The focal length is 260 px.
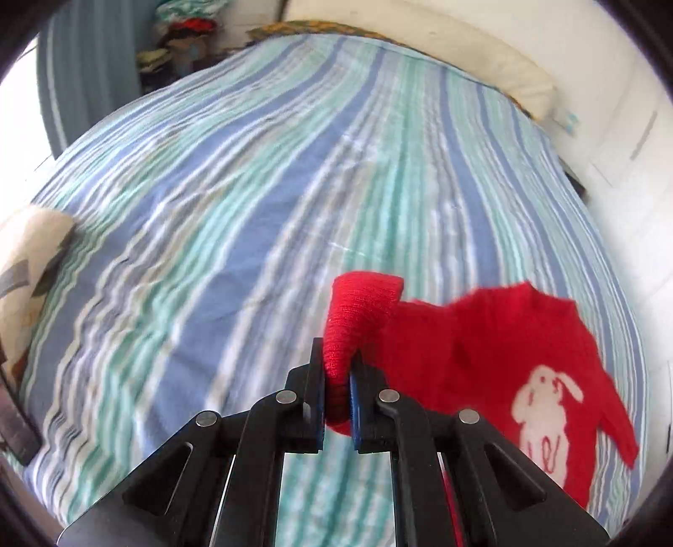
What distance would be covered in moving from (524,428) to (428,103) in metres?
1.009

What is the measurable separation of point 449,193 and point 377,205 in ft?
0.533

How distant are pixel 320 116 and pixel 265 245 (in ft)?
1.392

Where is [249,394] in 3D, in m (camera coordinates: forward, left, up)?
(0.194, 0.070, -0.096)

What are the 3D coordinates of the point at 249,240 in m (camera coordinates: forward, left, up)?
(0.283, 0.096, 0.044)

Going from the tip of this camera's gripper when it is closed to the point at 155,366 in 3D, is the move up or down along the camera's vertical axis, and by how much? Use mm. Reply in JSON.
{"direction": "down", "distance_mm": 44}

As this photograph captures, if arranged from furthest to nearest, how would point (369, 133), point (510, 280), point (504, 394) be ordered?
point (369, 133)
point (510, 280)
point (504, 394)

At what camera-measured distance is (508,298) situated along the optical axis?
0.951ft

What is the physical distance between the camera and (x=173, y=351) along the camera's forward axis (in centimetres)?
19.9

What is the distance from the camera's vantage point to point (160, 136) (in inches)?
14.97

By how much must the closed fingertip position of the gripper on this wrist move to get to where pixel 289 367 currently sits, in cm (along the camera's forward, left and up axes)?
(8.1, 3.8, -4.0)

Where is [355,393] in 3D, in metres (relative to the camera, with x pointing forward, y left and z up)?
(0.080, -0.007, -0.038)

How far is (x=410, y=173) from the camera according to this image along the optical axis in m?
0.419

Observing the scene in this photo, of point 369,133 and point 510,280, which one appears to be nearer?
point 510,280

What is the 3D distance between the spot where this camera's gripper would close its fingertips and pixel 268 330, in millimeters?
114

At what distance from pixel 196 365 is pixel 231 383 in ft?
0.121

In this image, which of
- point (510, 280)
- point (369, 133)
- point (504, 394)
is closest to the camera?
point (504, 394)

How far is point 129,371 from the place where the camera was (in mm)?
176

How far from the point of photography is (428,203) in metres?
0.378

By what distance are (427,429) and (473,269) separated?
0.310 meters

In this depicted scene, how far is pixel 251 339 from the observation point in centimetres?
22.0

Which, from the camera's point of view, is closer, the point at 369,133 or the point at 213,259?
the point at 213,259

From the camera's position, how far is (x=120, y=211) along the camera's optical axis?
0.895 ft

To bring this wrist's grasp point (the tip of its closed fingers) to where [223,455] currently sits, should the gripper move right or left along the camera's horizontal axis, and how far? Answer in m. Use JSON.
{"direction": "left", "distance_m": 0.032}

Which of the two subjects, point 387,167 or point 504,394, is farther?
point 387,167

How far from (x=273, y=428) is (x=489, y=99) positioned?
141.3 centimetres

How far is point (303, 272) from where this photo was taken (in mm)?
270
